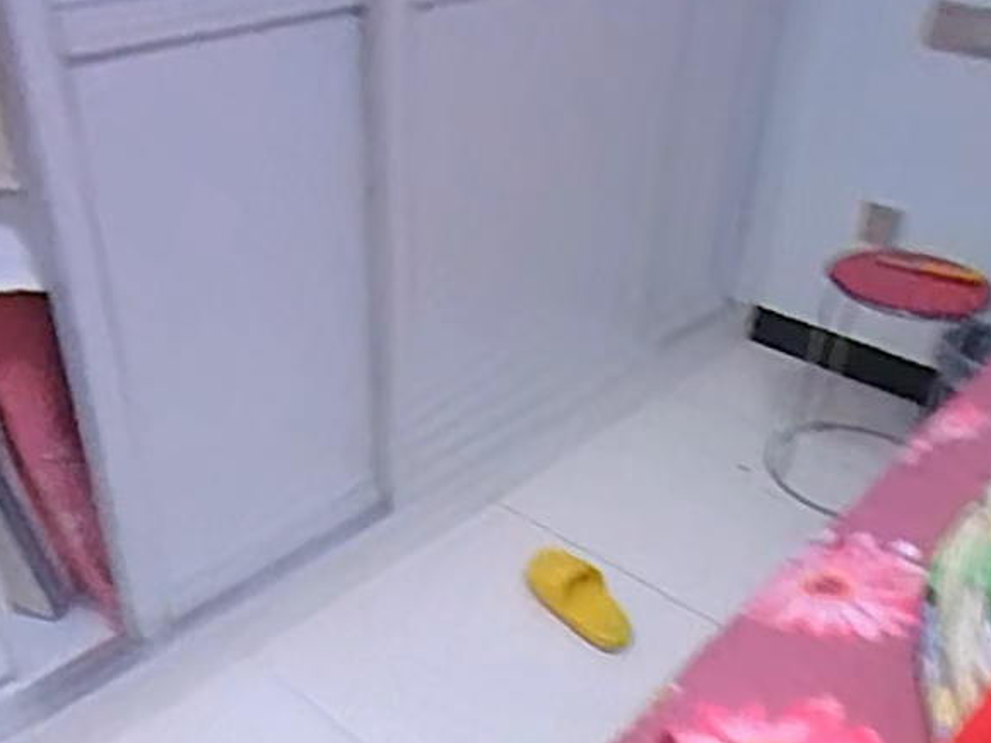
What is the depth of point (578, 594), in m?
1.675
